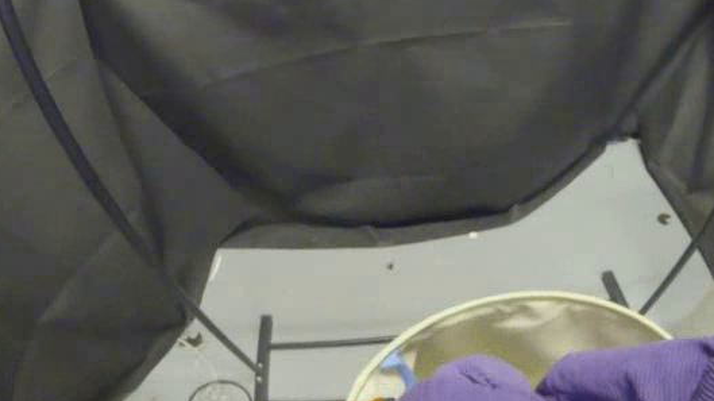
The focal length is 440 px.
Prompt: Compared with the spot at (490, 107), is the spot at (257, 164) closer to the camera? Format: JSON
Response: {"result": false}

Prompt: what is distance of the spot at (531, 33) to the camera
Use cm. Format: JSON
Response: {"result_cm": 75.9}

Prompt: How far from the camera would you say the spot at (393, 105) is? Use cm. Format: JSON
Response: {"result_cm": 90.3}

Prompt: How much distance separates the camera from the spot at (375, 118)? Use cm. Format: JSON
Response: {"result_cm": 93.0}

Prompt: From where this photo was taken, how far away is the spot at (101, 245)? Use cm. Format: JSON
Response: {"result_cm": 98.1}

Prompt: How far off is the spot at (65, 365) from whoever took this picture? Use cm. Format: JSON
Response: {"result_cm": 92.7}

